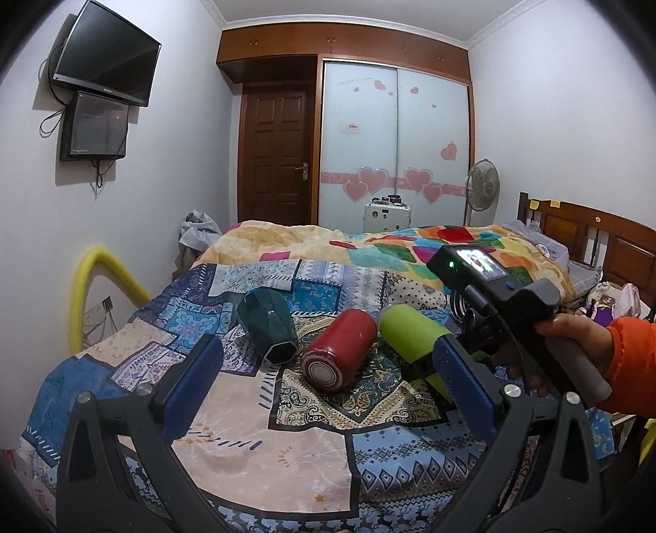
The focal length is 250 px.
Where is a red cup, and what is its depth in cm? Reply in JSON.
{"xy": [338, 354], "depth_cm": 24.0}
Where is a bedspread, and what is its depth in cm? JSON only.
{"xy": [230, 410], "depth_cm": 21.2}
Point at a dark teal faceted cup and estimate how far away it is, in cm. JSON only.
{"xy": [269, 328], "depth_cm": 29.1}
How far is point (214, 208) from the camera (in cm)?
229.9
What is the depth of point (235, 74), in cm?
201.9
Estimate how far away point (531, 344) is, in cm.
12.6
